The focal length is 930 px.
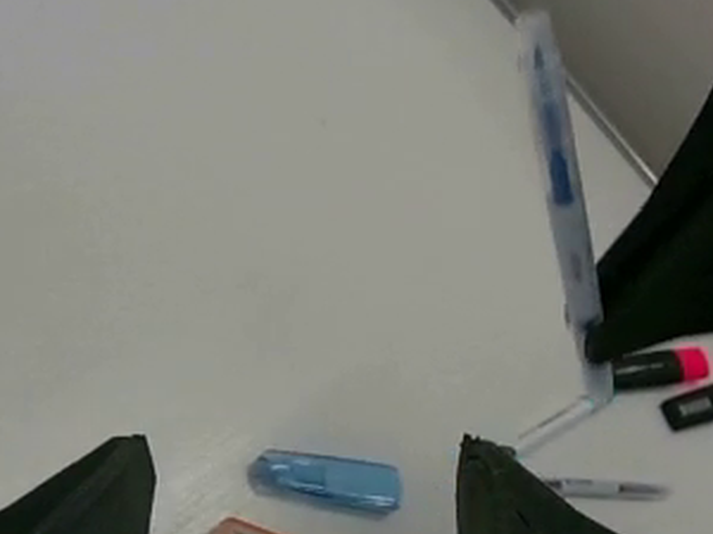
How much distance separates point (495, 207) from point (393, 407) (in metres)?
0.210

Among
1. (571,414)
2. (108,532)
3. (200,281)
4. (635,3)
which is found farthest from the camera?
(635,3)

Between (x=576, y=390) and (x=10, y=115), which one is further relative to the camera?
(x=576, y=390)

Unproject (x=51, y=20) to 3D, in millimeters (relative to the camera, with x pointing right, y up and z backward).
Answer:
(-187, 150, -577)

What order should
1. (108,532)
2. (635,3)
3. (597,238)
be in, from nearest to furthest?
(108,532) < (597,238) < (635,3)

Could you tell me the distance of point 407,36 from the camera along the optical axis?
753 millimetres

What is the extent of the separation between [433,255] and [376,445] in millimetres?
158

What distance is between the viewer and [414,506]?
0.520 m

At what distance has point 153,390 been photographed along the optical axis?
47.7cm

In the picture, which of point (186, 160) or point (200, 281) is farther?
point (186, 160)

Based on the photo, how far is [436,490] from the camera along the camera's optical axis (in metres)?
0.534

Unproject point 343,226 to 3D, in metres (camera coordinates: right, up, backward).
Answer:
(-0.009, 0.025, -0.608)

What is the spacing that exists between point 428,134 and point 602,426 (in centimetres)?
24.7

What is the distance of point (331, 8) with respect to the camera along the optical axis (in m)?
0.723

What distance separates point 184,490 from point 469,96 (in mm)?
424

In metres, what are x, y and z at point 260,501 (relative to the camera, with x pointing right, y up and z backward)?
(-0.050, -0.122, -0.474)

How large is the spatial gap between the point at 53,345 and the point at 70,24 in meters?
0.225

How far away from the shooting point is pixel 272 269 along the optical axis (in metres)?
0.560

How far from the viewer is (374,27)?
2.418ft

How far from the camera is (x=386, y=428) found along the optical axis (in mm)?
540

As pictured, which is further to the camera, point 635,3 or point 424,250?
point 635,3

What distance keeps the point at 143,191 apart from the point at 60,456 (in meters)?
0.173

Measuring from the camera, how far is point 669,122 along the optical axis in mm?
891
